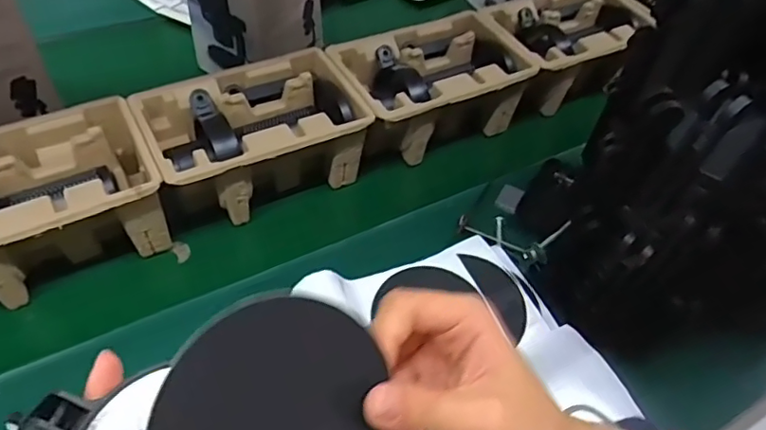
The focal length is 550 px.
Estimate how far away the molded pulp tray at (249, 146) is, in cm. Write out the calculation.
Opposite edges: (158, 170), (372, 112)
True span ≈ 25.0 cm
Span in the image = √((372 - 158)² + (170 - 112)²) = 222 px
Distance from the camera = focal length · true span / span in the image = 550 · 25.0 / 222 = 61.9 cm
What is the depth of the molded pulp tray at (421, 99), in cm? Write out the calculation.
Opposite edges: (368, 135), (539, 69)
True span ≈ 23.5 cm
Span in the image = √((539 - 368)² + (135 - 69)²) = 183 px
Distance from the camera = focal length · true span / span in the image = 550 · 23.5 / 183 = 70.6 cm
